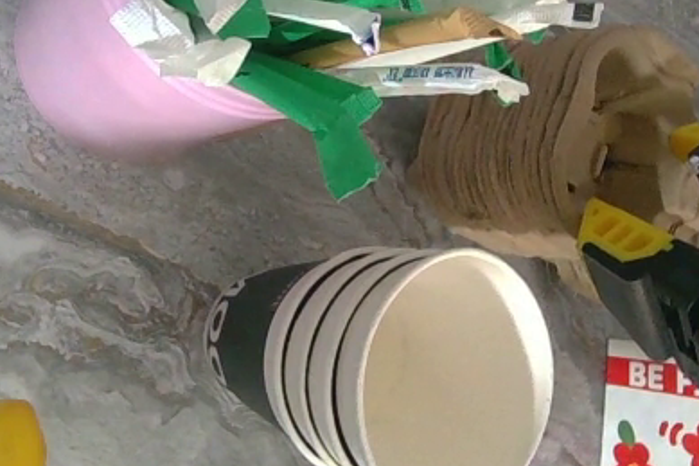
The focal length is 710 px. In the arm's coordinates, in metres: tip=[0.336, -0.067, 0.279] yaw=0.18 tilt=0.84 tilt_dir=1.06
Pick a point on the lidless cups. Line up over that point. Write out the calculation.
Lidless cups: pixel (415, 387)
Where the gripper would land: (41, 332)
Error right in the image ≈ 0.134 m
Error up in the image ≈ -0.022 m
Image right, in the arm's axes = (cos(yaw), sin(yaw)) = (cos(0.18), sin(0.18)) = (0.984, 0.179)
Image up, in the arm's axes = (-sin(yaw), cos(yaw)) = (-0.179, 0.984)
Move = error right · image right + error up · image up = 0.134 · (0.984, 0.179) + (-0.022) · (-0.179, 0.984) = (0.136, 0.002) m
New position = tip + move = (0.336, -0.067) + (0.136, 0.002) = (0.472, -0.065) m
Length of the move = √(0.136² + 0.002²) = 0.136 m
Lined up already (within 0.02 m)? 0.136 ≥ 0.02, so no
